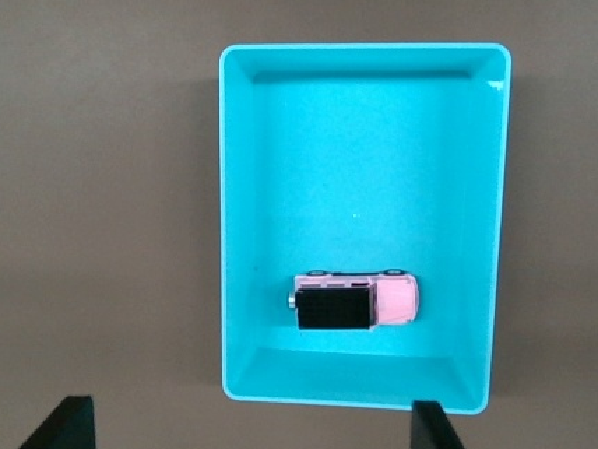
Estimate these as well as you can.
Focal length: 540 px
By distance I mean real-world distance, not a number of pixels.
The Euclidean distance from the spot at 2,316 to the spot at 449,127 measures 54.9 cm.
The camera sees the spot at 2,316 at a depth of 63.1 cm.
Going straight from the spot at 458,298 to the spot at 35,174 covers 48.0 cm.
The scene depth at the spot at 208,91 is 56.6 cm.
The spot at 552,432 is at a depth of 58.3 cm.
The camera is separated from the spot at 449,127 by 54.3 cm.
